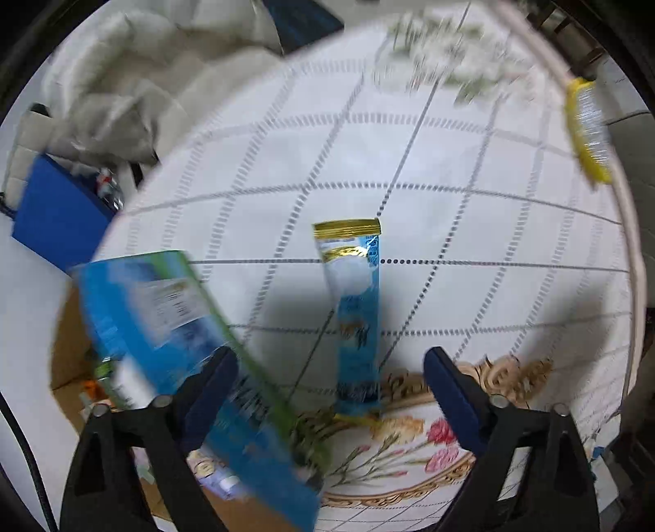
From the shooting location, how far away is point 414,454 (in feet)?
0.643

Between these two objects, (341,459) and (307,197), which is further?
(341,459)

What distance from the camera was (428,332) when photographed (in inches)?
6.91

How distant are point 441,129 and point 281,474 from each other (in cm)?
27.4

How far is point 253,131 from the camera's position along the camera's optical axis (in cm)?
16.7

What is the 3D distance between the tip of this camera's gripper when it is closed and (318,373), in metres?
0.076

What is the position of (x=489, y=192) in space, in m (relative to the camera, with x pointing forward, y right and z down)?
(0.152, 0.119, -0.063)

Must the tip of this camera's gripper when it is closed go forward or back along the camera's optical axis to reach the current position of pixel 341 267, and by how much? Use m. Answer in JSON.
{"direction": "forward", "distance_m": 0.027}

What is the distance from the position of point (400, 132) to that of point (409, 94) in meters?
0.037

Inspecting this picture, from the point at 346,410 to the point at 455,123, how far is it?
23.7cm

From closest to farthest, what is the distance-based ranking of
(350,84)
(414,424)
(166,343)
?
1. (166,343)
2. (350,84)
3. (414,424)

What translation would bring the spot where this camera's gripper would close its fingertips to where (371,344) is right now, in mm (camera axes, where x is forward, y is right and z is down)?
(32, 29, 10)

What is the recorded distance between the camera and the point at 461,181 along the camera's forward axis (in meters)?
0.155

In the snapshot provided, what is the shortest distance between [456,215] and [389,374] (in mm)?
131

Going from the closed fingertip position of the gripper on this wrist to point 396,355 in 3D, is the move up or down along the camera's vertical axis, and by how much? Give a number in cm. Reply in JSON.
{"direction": "down", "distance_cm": 2.5}

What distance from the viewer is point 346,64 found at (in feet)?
0.485

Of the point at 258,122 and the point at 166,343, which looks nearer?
the point at 166,343

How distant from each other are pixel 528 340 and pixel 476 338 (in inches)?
2.30

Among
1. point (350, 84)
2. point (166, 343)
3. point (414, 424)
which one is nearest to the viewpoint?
point (166, 343)

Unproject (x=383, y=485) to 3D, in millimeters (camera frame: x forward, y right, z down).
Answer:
(209, 62, 238)

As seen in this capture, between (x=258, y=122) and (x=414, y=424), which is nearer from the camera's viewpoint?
(x=258, y=122)

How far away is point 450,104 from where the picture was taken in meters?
0.144

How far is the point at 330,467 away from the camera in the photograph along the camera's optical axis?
21.1cm

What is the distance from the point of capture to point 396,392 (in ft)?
0.612

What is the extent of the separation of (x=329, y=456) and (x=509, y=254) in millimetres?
247

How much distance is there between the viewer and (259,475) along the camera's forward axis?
0.117 meters

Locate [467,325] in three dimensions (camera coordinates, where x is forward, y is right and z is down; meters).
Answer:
(0.170, 0.106, 0.037)
